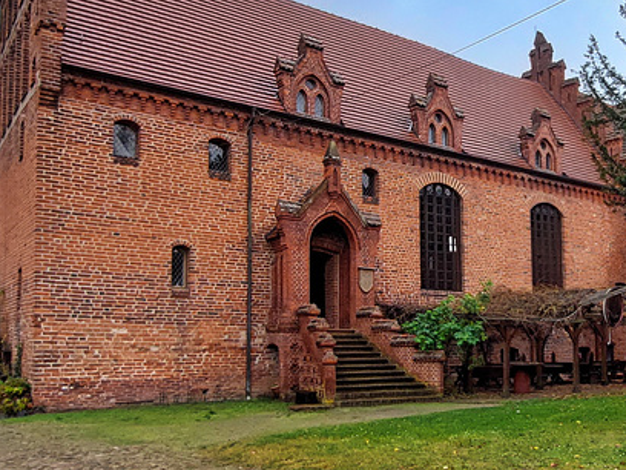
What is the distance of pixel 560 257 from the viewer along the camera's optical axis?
26645mm

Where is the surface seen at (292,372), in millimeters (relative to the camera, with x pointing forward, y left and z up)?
(18830, 360, -2907)

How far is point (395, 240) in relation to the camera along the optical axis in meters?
22.6

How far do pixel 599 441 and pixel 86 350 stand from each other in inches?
436

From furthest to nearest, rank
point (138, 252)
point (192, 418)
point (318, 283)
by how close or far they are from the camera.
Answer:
1. point (318, 283)
2. point (138, 252)
3. point (192, 418)

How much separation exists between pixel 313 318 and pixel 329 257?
11.9ft

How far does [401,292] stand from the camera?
74.4ft

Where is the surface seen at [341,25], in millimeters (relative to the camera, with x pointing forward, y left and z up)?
(26717, -898, 6596)

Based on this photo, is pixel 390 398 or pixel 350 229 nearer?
pixel 390 398

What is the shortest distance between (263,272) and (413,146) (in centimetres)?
570

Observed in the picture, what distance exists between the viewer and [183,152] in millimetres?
19561

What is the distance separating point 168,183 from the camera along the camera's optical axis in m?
19.3

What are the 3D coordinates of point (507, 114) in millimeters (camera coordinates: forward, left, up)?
(28435, -6639, 4131)

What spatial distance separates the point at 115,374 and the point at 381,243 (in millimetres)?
7332

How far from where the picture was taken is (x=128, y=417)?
1620cm

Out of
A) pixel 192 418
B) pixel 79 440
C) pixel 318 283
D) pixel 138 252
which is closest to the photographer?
pixel 79 440

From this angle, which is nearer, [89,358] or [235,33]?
[89,358]

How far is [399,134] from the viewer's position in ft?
75.9

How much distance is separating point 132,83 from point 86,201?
8.90ft

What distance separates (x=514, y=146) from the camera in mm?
26862

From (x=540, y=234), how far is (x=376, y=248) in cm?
713

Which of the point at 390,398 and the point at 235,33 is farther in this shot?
the point at 235,33

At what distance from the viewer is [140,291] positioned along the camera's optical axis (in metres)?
18.7
